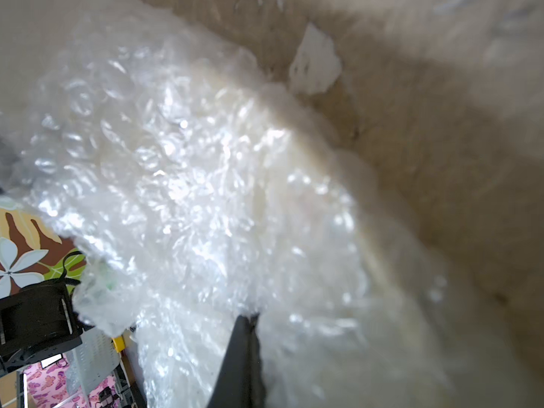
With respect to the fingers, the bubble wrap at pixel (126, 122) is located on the left.
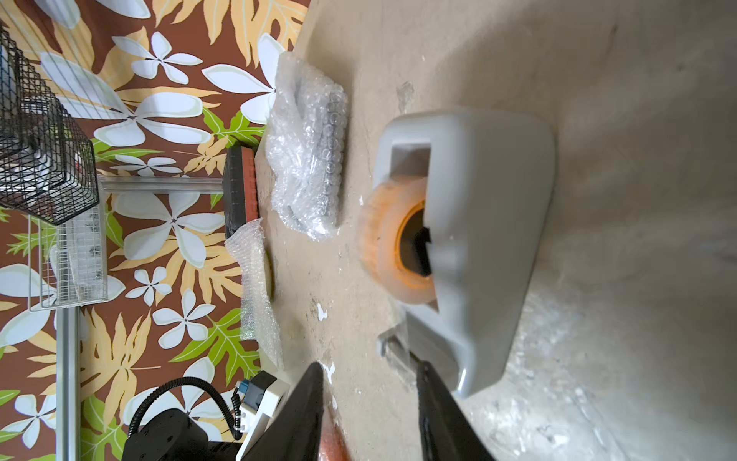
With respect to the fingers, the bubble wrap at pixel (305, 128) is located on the left.
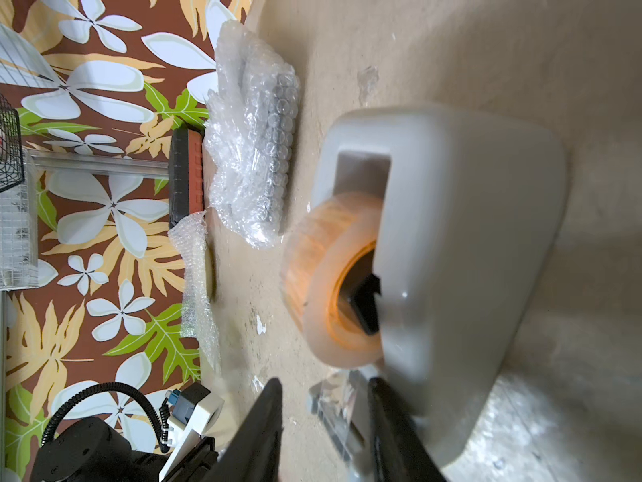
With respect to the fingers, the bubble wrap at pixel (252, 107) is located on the left.
